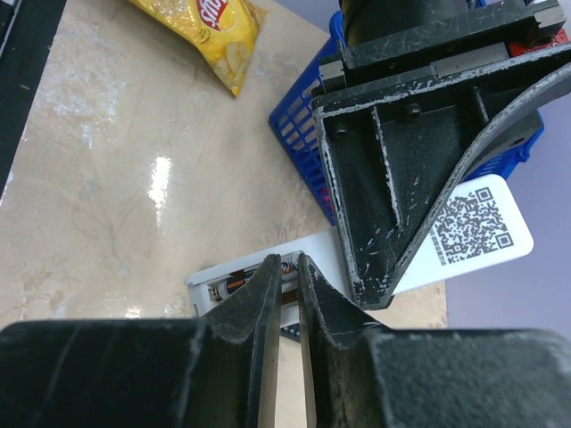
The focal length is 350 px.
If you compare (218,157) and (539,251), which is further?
(539,251)

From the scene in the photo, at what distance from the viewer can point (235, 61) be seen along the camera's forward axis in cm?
48.3

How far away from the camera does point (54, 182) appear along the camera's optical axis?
36.2cm

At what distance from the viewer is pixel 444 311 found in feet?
2.200

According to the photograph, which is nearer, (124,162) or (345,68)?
(345,68)

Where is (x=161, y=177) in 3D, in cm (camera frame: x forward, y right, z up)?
(42.5, -15.9, 5.1)

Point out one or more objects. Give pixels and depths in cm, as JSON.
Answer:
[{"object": "basket", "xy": [299, 152], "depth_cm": 51.1}]

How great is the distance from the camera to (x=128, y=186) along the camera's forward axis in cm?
40.1

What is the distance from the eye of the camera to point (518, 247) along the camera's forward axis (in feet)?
0.442

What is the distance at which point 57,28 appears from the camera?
0.395 m

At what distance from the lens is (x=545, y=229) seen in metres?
0.568

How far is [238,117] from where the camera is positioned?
50.3 cm

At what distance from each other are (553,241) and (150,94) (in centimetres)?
63.8

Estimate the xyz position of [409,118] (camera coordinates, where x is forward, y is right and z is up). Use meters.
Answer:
(0.142, 0.047, 0.041)

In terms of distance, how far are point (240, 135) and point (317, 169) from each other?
0.392 ft

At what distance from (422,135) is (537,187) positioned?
1.904ft

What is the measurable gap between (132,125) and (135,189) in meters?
0.080

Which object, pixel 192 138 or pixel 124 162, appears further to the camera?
pixel 192 138
